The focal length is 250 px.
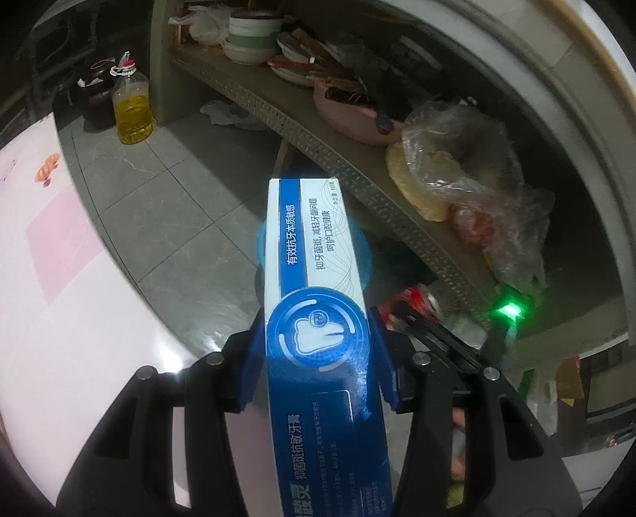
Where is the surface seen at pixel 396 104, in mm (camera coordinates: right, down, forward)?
(159, -310, 423)

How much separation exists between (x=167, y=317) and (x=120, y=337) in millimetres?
499

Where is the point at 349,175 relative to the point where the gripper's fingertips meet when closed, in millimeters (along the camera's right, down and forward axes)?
(57, -185, 326)

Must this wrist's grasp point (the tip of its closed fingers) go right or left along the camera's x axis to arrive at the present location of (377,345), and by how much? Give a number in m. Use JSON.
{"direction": "right", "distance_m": 0.024}

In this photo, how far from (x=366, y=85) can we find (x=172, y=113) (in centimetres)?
83.4

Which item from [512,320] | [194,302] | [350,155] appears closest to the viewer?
[512,320]

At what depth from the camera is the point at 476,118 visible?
30.1 centimetres

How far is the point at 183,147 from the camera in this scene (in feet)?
2.499

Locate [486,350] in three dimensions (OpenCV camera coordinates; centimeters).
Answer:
(16.6, 9.7, 18.7)

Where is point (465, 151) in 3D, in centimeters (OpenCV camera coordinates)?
(25.7, -17.9, 34.9)

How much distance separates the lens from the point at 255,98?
46.4 cm

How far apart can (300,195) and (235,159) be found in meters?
0.799

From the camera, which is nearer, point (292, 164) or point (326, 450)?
point (326, 450)

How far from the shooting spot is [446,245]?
16.92 inches

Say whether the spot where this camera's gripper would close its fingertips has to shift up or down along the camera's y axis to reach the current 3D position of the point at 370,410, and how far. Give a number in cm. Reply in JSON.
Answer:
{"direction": "down", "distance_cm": 2.9}

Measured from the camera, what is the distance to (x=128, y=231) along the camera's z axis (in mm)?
566

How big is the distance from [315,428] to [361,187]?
1.427 ft

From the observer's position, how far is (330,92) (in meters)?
0.322

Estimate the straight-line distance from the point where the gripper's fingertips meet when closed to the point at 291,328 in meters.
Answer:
0.032

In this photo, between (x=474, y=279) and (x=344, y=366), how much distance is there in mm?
448

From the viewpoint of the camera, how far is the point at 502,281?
426 millimetres

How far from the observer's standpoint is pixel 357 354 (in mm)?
97

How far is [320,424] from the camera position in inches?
3.11

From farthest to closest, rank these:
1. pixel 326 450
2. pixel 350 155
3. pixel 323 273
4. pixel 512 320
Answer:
pixel 350 155 → pixel 512 320 → pixel 323 273 → pixel 326 450

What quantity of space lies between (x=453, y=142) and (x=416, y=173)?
0.448ft

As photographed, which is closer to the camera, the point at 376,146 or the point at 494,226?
the point at 494,226

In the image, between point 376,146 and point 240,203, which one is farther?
point 240,203
